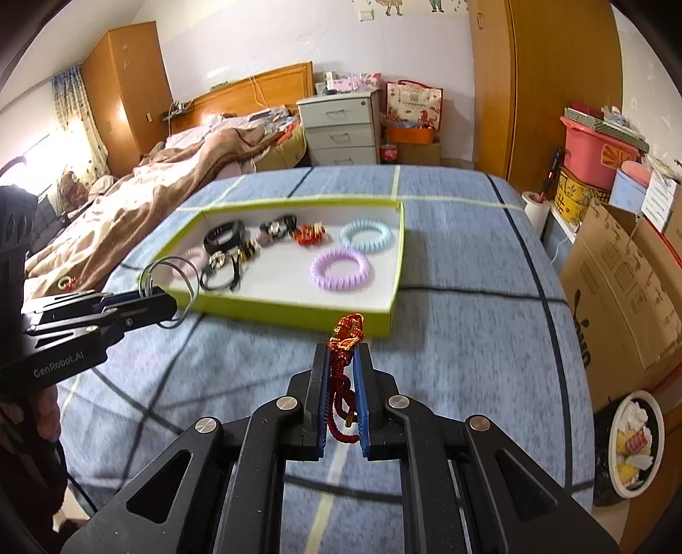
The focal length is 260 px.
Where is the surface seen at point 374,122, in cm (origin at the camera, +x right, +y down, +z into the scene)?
(19.0, -87.4, 119.9)

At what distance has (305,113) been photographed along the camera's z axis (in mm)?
1165

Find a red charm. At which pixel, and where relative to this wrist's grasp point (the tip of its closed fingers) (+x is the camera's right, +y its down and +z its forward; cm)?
[346, 337], offset (0.3, -1.1, 0.0)

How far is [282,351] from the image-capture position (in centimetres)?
19.1

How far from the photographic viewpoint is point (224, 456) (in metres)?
0.062

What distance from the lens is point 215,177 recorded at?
763 mm

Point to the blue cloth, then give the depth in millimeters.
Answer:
(448, 341), 176 millimeters

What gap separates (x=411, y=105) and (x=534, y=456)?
5.496 feet

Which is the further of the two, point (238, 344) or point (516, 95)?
point (516, 95)

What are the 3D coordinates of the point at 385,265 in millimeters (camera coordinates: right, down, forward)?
(43, -19, 239)

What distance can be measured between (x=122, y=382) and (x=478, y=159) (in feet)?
5.593

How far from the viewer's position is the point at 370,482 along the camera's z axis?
0.385 feet

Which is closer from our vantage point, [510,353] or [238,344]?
[510,353]

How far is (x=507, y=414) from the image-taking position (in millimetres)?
128

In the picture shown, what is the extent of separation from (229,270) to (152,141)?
2.374 m

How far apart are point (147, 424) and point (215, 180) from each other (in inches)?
32.14

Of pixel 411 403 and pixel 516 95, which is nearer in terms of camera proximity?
pixel 411 403

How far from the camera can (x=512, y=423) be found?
12.3cm

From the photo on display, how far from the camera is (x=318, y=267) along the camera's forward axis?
242mm
